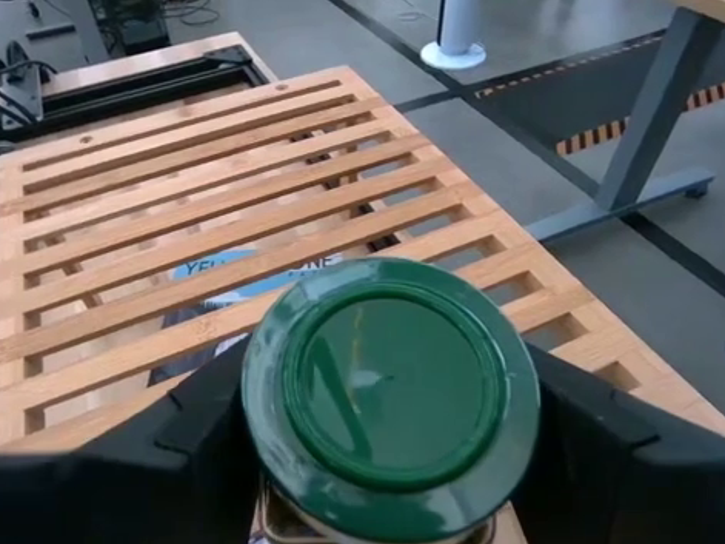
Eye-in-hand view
**Estimate the distance between the camera and the green lid seen at (371,372). Round it.**
7 cm

**Estimate the distance between the camera and the surface at (3,427). Round it.**
18 cm

**Estimate the distance between the camera and the surface at (568,107). Round it.**
197 cm

**Estimate the distance between the camera and the surface at (153,91). Round it.**
67 cm

**Estimate the distance between the camera and the surface at (576,147). Round it.**
179 cm

